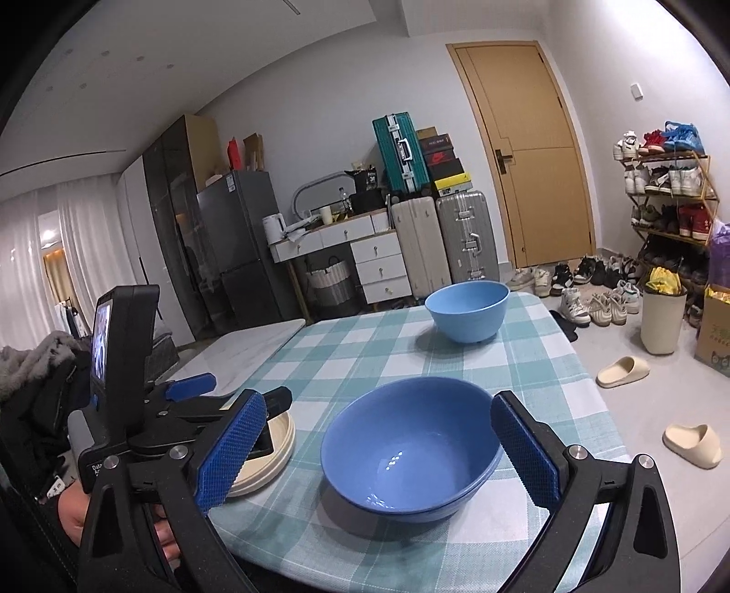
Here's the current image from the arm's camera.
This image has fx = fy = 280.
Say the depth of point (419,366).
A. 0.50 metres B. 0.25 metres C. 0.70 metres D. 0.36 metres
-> A. 0.50 metres
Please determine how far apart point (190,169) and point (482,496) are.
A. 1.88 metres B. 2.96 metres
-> B. 2.96 metres
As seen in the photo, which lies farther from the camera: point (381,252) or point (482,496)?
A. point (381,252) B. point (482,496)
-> A. point (381,252)
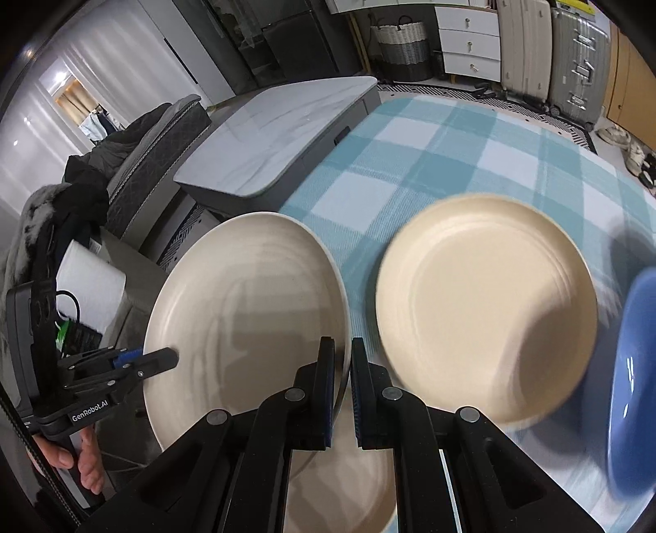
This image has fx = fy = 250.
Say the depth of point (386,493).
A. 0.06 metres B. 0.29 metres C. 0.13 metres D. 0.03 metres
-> C. 0.13 metres
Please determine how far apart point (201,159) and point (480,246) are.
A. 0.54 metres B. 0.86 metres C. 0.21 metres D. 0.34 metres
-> B. 0.86 metres
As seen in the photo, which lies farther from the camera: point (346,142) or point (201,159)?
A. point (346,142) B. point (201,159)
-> B. point (201,159)
